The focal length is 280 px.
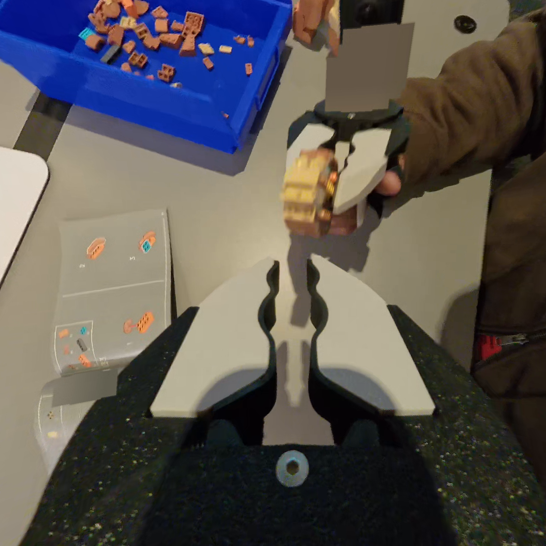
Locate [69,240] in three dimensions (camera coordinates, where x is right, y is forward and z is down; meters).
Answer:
(-0.241, 0.358, -0.037)

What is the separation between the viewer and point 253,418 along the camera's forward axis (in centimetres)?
7.3

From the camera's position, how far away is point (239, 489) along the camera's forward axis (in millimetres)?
47

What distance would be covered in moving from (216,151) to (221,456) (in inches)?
15.13

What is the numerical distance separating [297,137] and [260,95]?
0.179m

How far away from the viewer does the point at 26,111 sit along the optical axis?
404 mm

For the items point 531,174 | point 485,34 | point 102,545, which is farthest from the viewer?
point 485,34

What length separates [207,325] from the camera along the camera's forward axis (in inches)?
3.49

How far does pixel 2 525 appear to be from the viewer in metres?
0.293

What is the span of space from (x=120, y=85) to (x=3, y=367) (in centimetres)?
32.9

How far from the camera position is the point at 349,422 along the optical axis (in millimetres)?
67

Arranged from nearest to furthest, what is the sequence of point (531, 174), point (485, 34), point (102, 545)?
point (102, 545)
point (531, 174)
point (485, 34)

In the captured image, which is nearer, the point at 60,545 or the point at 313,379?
the point at 60,545

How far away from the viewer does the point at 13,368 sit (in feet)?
1.076

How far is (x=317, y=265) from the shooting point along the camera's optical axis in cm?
11.6

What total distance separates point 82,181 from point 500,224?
0.523 meters

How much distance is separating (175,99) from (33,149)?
23.2 cm

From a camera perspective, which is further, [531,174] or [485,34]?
[485,34]

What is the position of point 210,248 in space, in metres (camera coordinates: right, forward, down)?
(-0.073, 0.348, -0.029)

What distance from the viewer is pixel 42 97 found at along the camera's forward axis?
1.339 ft

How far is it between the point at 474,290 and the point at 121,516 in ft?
1.266

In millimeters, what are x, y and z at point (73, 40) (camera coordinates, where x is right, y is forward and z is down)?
(-269, 417, -317)

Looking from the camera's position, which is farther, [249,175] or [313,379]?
[249,175]
